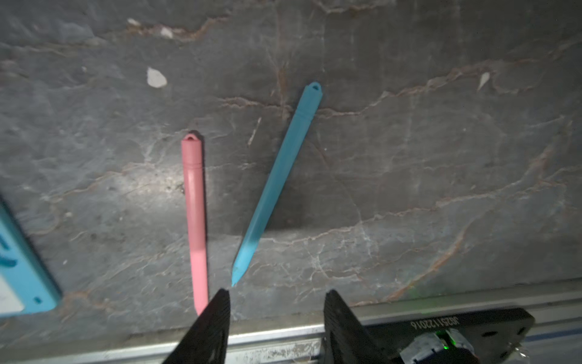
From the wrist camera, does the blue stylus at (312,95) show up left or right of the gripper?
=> Right.
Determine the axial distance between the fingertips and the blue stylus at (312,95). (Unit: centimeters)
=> Around 3.6 centimeters.
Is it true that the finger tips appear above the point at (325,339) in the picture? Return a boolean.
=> True.
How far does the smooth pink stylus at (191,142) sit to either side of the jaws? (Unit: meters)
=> Left 0.043 meters.
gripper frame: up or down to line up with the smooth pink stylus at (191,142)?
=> Up.
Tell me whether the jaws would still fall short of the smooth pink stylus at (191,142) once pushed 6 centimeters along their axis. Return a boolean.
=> False
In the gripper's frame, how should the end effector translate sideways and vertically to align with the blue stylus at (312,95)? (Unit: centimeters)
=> Right 1.2 centimeters, up 7.9 centimeters.
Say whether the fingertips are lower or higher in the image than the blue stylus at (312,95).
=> Lower.
